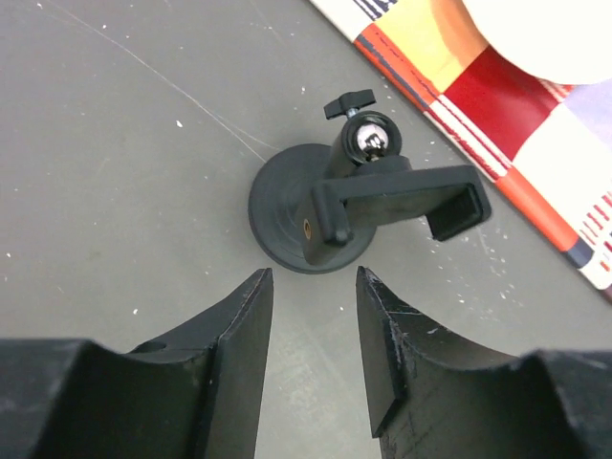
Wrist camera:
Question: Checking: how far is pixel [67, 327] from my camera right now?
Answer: 29.1 cm

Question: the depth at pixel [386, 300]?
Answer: 10.8 cm

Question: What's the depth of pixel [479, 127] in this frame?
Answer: 34.5 cm

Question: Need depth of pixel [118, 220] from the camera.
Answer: 30.5 cm

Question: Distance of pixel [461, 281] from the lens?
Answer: 34.0 cm

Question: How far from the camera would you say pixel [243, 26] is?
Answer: 33.7 cm

